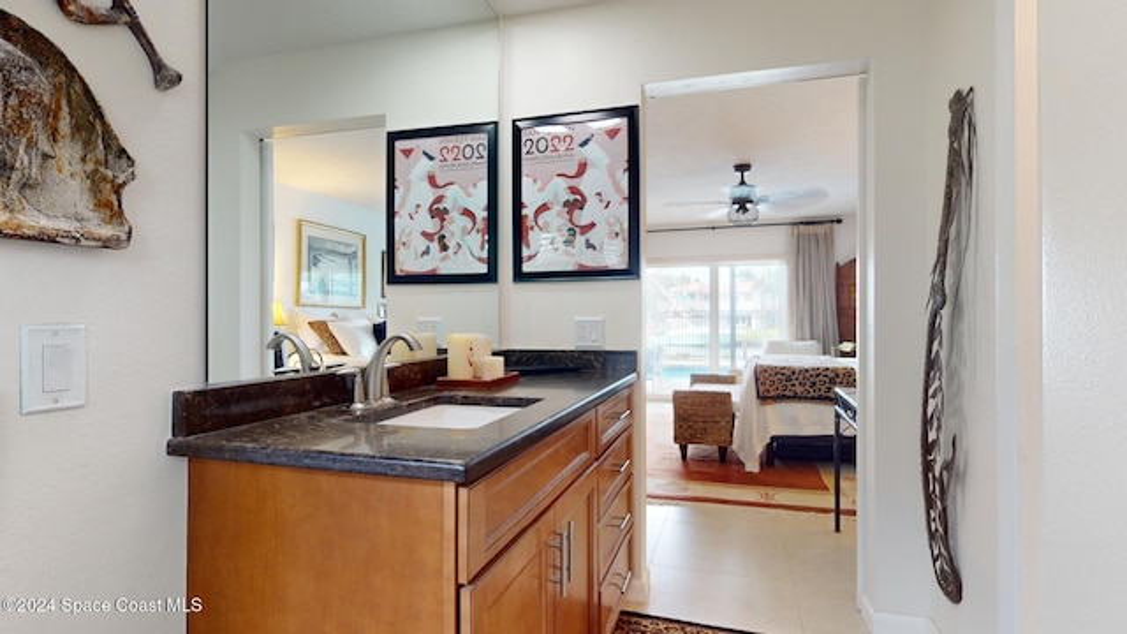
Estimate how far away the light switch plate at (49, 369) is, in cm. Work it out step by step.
Endpoints: (53, 324), (53, 410)
Actual size ≈ 12.8 cm
Size in pixels = 410 - 324 = 86 px
Focal length ≈ 530 px
Distance from the camera = focal length * actual size / size in pixels = 530 * 12.8 / 86 = 78.9 cm
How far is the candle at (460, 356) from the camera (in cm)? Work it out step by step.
Endpoints: (460, 333), (460, 380)
Actual size ≈ 16.8 cm
Size in pixels = 380 - 333 = 47 px
Distance from the camera = focal length * actual size / size in pixels = 530 * 16.8 / 47 = 189.4 cm
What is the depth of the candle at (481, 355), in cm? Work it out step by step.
Endpoints: (482, 334), (481, 378)
Actual size ≈ 16.0 cm
Size in pixels = sqrt((482 - 481)^2 + (378 - 334)^2) = 44 px
Distance from the camera = focal length * actual size / size in pixels = 530 * 16.0 / 44 = 192.7 cm
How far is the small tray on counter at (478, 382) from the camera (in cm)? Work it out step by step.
Endpoints: (436, 385), (520, 378)
Actual size ≈ 29.1 cm
Size in pixels = sqrt((520 - 436)^2 + (385 - 378)^2) = 84 px
Distance from the camera = focal length * actual size / size in pixels = 530 * 29.1 / 84 = 183.6 cm
